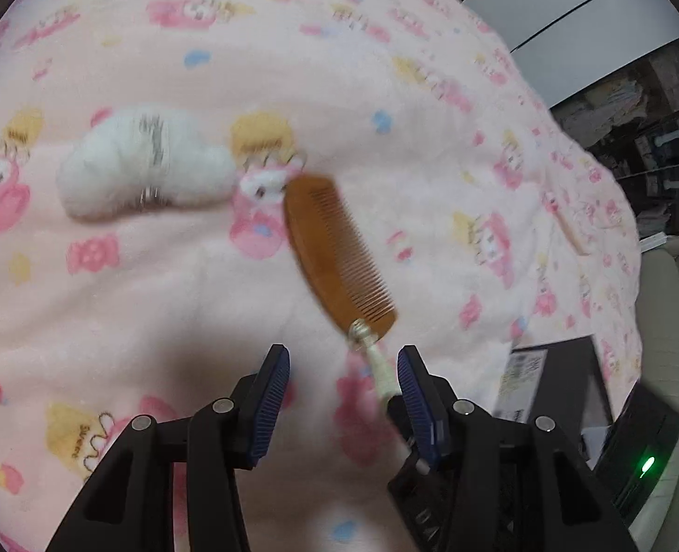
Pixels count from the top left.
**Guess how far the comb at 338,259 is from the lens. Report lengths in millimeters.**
The camera is 187mm from the comb at 338,259.

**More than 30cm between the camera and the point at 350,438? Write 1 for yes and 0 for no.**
0

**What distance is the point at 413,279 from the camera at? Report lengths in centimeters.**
21.3cm, roughly.

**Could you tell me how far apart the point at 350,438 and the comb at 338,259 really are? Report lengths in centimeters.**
The distance is about 11.5cm.

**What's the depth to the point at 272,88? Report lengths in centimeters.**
Around 16.0cm.

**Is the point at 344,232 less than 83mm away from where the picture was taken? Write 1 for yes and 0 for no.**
0

